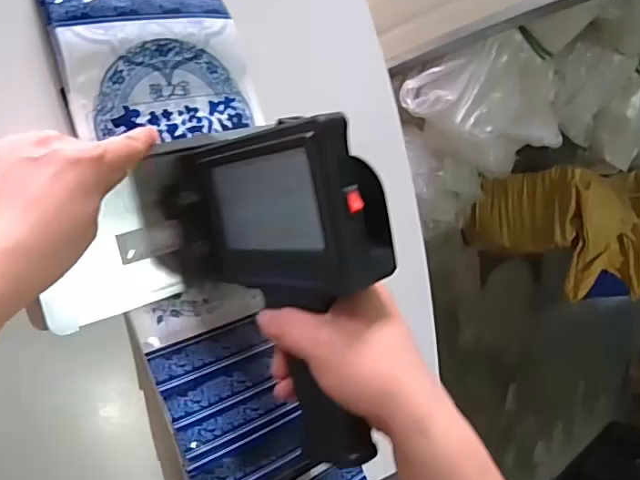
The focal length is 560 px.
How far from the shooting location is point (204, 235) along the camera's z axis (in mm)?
361

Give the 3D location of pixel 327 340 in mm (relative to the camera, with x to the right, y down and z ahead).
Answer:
(5, 54, 301)

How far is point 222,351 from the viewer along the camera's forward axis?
1.245 feet

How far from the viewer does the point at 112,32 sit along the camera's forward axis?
349mm

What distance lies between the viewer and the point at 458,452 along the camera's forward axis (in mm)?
286

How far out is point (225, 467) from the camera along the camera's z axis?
353 millimetres

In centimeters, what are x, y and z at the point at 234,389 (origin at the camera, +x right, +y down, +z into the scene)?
(-5.7, 10.3, 37.5)

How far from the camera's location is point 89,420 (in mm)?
362

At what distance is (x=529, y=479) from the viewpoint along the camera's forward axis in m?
2.025

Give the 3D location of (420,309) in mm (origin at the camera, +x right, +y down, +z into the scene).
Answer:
(102, 65, 550)

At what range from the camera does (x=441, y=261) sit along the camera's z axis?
1.671 metres

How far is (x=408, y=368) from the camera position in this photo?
0.981ft
